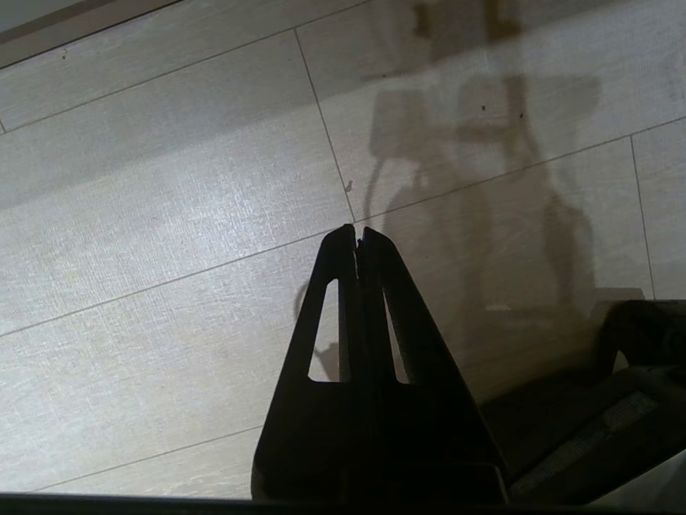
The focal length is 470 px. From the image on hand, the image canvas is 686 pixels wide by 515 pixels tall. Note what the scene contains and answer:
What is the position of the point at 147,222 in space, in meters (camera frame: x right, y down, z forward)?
(-0.201, -0.037, 0.466)

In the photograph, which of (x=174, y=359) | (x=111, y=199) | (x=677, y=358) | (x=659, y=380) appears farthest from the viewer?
(x=174, y=359)

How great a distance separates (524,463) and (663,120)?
0.359 m

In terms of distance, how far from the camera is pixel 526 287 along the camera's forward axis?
1.665 feet

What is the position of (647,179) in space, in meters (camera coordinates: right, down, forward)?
(0.306, -0.078, 0.484)

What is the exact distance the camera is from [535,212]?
48.7cm

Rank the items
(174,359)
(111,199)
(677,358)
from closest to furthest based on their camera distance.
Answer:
1. (677,358)
2. (111,199)
3. (174,359)

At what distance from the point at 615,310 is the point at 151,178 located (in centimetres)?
50.9

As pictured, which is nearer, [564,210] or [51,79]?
[51,79]

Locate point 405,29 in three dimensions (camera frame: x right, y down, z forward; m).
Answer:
(0.058, -0.212, 0.436)

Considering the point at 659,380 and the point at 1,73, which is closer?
the point at 659,380

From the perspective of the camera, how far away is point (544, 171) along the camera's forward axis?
1.564 feet

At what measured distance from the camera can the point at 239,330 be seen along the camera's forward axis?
0.501 m

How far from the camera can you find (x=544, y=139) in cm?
46.9

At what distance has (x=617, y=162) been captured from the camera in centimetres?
47.8

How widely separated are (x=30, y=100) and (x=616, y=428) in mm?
562

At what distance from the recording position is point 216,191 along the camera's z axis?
0.463m

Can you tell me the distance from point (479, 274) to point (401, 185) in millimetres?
127

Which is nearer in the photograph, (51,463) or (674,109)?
(674,109)

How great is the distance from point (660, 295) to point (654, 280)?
0.062ft

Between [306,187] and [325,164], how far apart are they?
0.029m

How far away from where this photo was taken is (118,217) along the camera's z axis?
18.24 inches

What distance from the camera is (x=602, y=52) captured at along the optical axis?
45.1 centimetres
